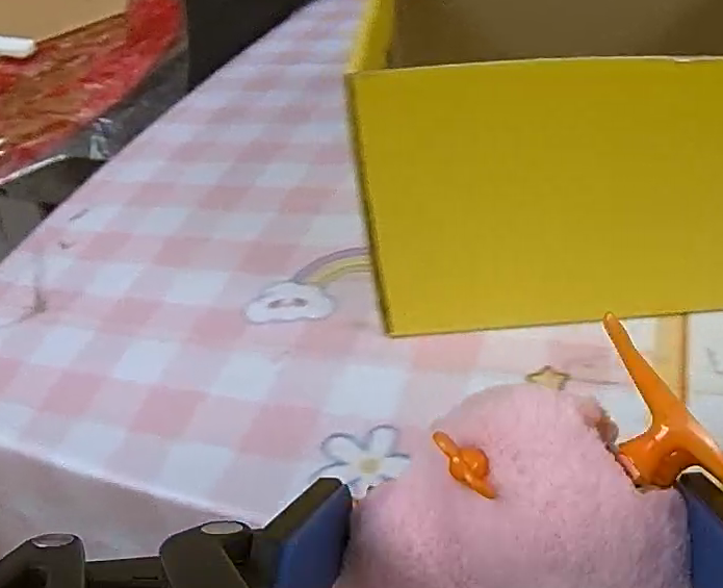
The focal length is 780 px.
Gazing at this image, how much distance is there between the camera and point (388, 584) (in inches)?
4.87

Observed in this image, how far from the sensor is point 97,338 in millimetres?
352

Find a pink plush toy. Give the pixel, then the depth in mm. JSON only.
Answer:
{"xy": [512, 554], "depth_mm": 114}

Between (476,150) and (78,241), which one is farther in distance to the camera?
(78,241)

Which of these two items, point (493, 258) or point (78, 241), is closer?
point (493, 258)

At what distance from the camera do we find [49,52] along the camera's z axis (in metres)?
0.640

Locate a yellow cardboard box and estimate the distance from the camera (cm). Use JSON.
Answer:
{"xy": [647, 179], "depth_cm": 26.5}

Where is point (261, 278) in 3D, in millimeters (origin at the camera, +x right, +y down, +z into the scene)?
(-48, -7, 370)

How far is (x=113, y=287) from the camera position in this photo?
1.256 feet

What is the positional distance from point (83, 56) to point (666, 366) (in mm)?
541

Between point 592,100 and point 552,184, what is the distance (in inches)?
1.41

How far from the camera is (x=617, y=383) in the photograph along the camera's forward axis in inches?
11.12

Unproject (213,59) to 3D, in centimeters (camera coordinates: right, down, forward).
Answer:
(-12.8, -19.2, 62.1)

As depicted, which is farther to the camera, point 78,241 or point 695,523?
point 78,241

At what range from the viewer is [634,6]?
0.422 m

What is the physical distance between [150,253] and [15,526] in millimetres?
157

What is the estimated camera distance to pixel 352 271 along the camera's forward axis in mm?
364

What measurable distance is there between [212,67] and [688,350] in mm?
470

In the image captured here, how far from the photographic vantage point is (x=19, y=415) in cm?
31.9
